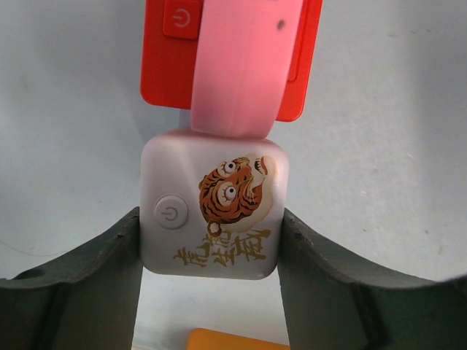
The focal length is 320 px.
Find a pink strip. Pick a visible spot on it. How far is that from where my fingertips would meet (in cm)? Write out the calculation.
Where the fingertips would meet: at (213, 215), depth ≈ 14.9 cm
Pink strip: at (247, 29), depth ≈ 10.8 cm
Forward = object depth − fingertip depth = 10.8 − 14.9 = -4.1 cm
Right of the fingertips ≈ 1.2 cm
Down from the fingertips ≈ -6.9 cm
Straight-line distance = √(forward² + right² + down²) = √((-4.1)² + 1.2² + (-6.9)²) = 8.1 cm
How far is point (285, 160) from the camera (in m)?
0.120
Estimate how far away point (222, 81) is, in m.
0.114
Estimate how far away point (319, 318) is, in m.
0.089
